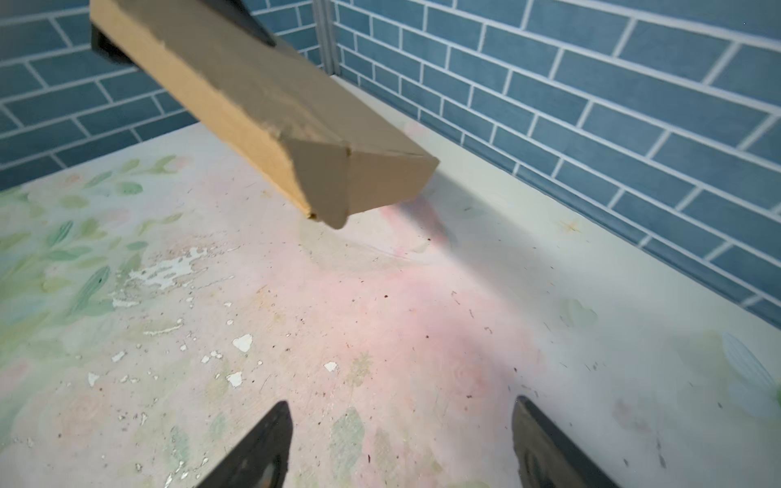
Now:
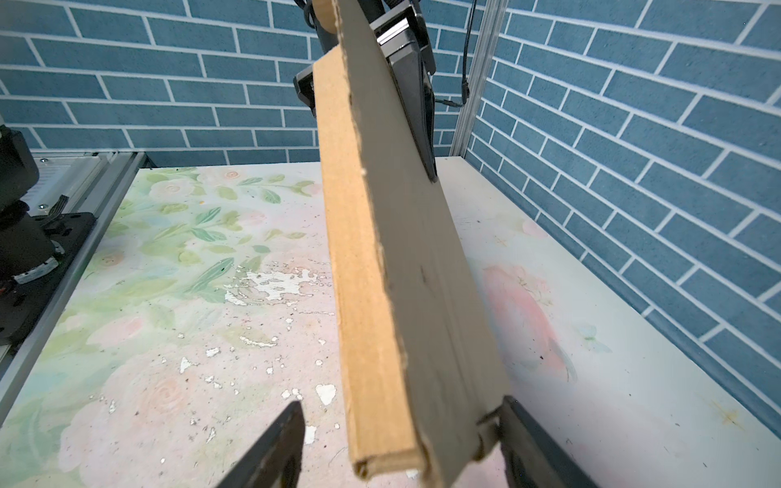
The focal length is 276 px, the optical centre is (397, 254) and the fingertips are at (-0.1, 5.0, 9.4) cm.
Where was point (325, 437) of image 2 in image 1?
[251, 374]
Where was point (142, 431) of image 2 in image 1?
[72, 445]
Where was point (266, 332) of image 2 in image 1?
[169, 318]
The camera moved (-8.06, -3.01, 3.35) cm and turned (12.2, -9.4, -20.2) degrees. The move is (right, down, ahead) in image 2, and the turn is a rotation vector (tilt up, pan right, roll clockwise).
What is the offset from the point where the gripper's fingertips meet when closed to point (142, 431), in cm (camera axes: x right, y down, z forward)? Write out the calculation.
Same point in image 1: (72, 445)
Lens distortion: small, but non-square pixels can throw off triangulation
Depth ≈ 23.1 cm
Right of the camera ≈ -21.5 cm
Down from the camera ≈ 13.8 cm
From the fingertips = (right, down, depth) - fingertips = (-21.5, 13.8, 23.1) - (-0.1, 5.0, 9.4) = (-21.4, 8.8, 13.7) cm
If I closed now, would that point be between the fingertips? no
